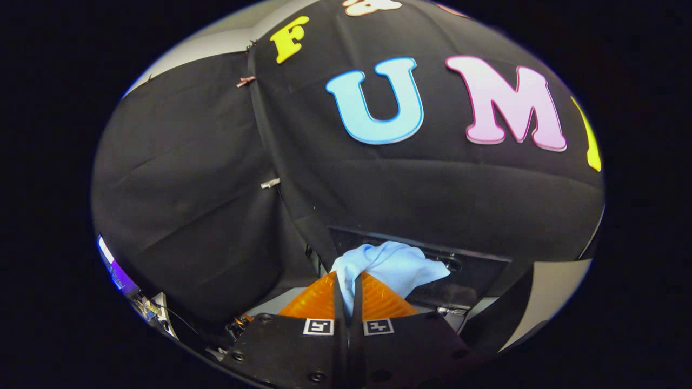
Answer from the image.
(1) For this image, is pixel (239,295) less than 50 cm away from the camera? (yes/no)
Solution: No.
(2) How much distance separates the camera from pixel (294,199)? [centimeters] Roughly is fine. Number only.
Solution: 98
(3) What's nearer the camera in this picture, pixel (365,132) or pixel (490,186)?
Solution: pixel (490,186)
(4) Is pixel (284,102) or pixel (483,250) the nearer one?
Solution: pixel (483,250)
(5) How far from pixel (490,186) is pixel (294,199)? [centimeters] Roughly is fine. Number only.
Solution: 94
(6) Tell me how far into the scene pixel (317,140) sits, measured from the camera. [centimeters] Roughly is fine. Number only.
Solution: 70
